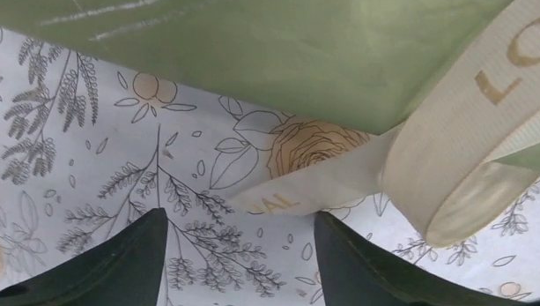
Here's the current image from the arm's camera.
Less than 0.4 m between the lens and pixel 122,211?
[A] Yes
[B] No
A
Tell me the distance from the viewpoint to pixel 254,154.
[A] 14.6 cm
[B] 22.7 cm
A
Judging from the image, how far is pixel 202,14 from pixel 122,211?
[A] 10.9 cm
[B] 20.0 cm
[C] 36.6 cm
A
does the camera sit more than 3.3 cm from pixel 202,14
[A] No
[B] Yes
B
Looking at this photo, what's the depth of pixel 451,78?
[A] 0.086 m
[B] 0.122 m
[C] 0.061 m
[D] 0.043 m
A
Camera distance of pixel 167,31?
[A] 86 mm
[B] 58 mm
A
